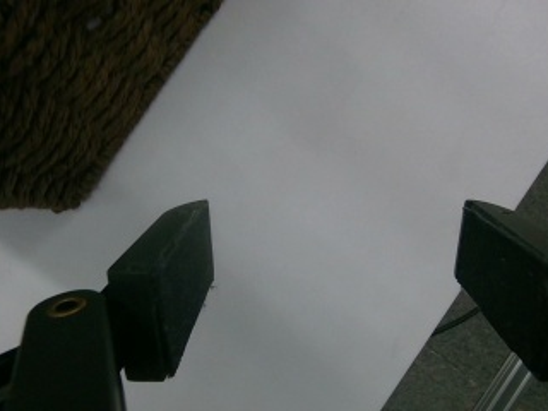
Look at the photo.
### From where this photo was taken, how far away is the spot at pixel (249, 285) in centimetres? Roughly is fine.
21 centimetres.

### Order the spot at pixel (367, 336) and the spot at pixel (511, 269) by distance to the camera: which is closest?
The spot at pixel (511, 269).

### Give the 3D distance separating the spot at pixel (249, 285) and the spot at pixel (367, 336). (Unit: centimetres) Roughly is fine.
7 centimetres.

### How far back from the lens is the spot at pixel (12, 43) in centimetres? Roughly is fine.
10 centimetres.

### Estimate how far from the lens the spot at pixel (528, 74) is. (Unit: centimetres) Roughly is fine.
21 centimetres.

